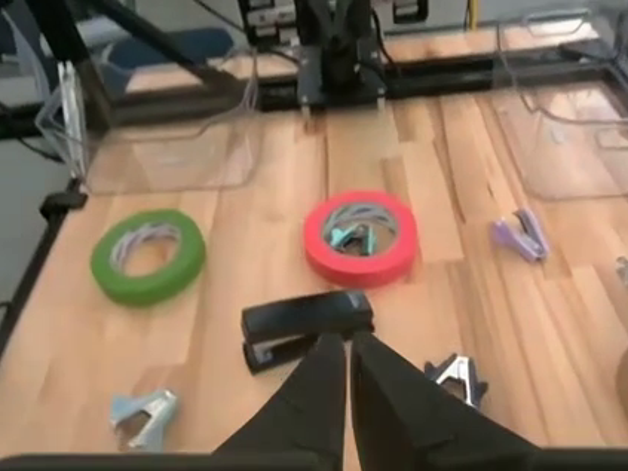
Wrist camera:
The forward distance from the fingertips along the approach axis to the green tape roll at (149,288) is 35.3 centimeters.
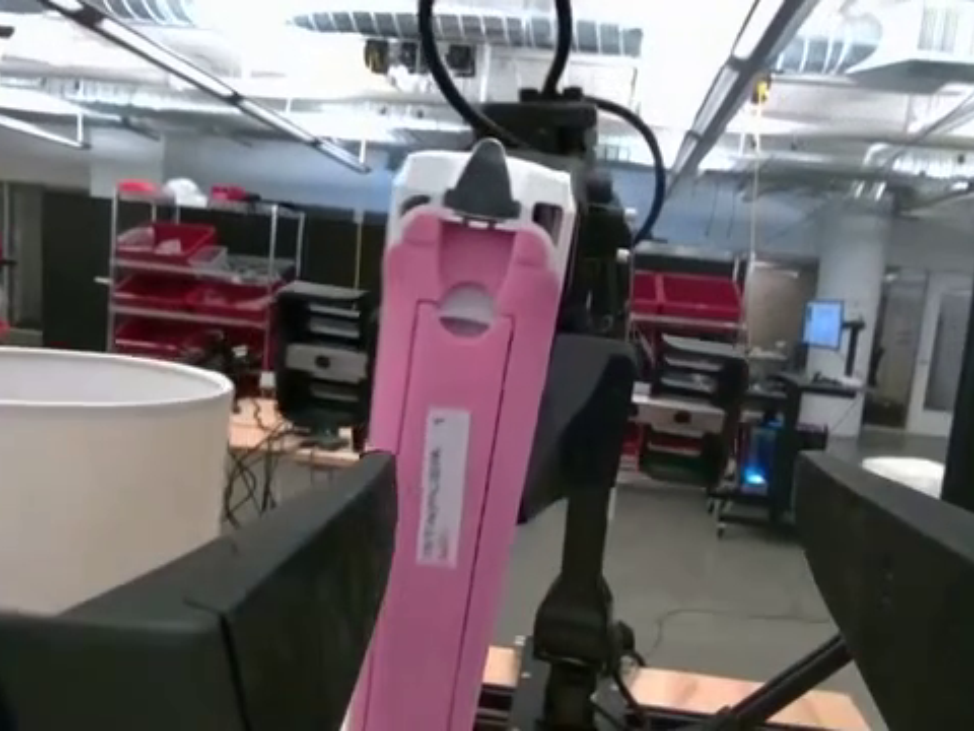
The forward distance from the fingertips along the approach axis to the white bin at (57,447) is 11.3 centimeters.
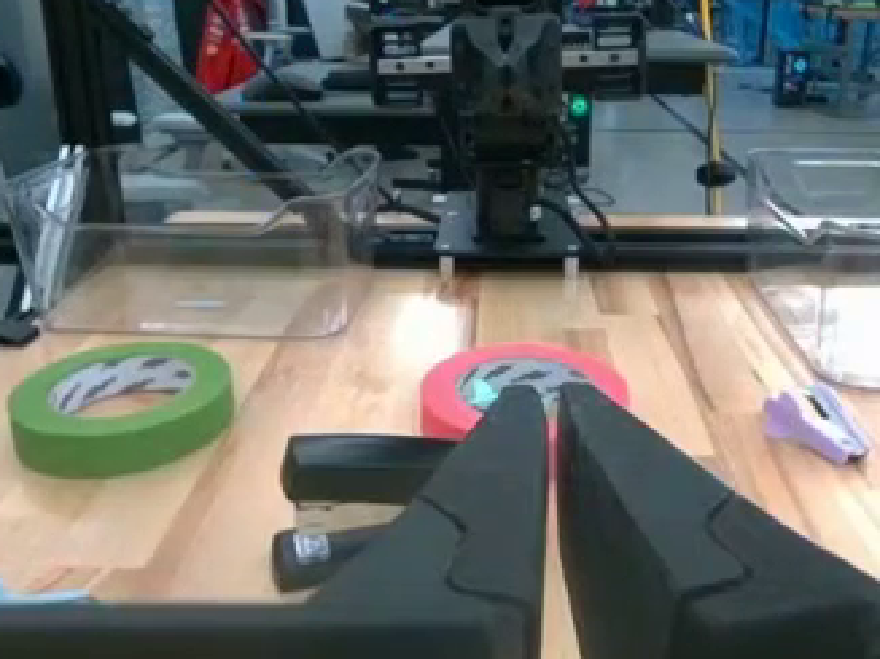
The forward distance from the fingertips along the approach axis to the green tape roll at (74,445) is 29.2 centimeters.
